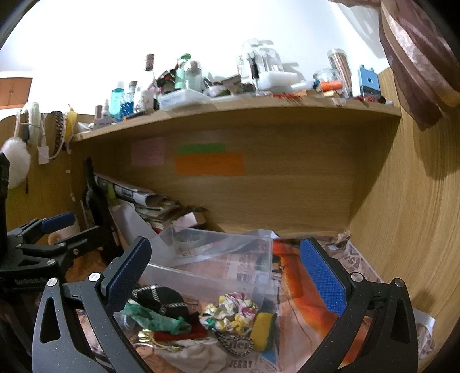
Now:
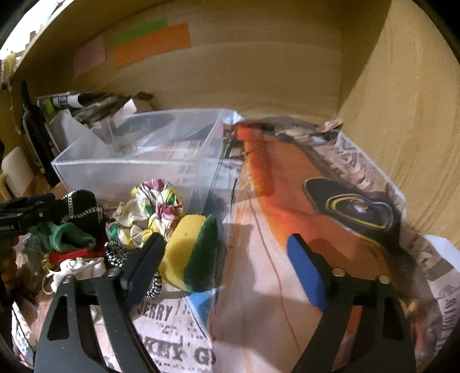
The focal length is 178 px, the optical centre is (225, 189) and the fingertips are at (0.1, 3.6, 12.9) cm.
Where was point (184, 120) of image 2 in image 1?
[235, 238]
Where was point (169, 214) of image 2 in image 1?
[251, 313]
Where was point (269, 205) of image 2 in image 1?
[301, 303]
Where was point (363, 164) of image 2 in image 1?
[363, 265]
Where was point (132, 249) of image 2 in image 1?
[224, 332]
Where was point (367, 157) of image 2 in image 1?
[366, 261]
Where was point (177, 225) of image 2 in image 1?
[255, 318]
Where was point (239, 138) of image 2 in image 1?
[275, 253]
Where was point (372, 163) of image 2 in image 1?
[369, 266]
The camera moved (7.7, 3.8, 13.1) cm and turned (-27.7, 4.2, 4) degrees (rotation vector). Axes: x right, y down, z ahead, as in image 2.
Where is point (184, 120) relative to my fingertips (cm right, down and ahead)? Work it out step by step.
Same point in image 1: (235, 238)
Lens distortion: too large to triangulate
Estimated depth ≈ 28.7 cm
Right of the camera ≈ -7.1 cm
Down from the camera ≈ -12.1 cm
Offset = (right, down, depth) - fingertips = (-7.1, -12.1, 28.7) - (0.1, 3.6, 12.9) = (-7.2, -15.7, 15.8) cm
Would the fingertips close on that exact spot? no
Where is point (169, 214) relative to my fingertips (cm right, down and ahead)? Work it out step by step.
Same point in image 1: (251, 313)
Lens distortion: too large to triangulate
Estimated depth ≈ 14.5 cm
Right of the camera ≈ -4.8 cm
Down from the camera ≈ 2.1 cm
Offset = (right, down, depth) - fingertips = (-4.8, 2.1, 14.5) - (0.1, 3.6, 12.9) = (-4.9, -1.5, 1.6) cm
Would the fingertips close on that exact spot? no
